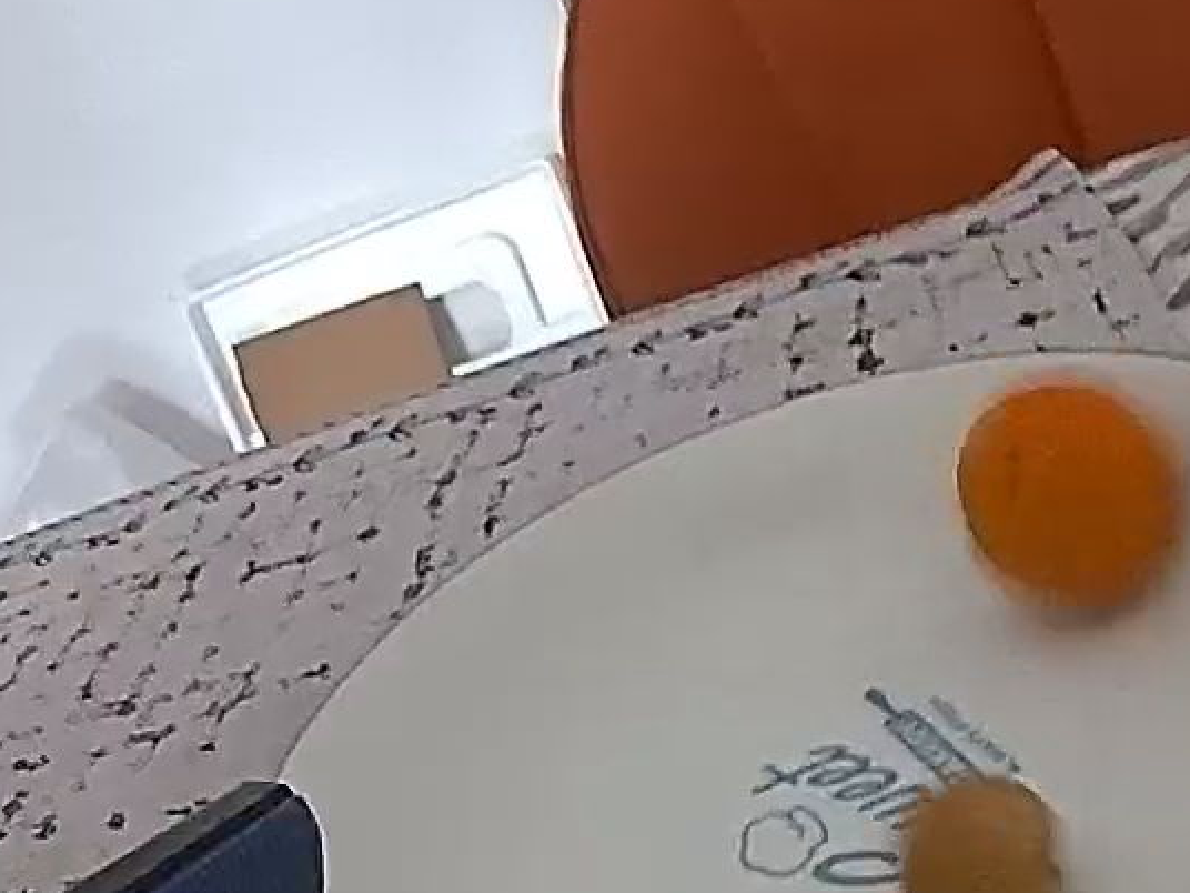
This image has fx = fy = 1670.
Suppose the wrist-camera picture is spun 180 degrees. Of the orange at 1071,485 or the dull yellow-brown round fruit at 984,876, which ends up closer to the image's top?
The dull yellow-brown round fruit

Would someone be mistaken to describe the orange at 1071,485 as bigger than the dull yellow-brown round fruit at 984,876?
No

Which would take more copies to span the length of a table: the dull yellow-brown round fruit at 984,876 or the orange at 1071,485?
The dull yellow-brown round fruit

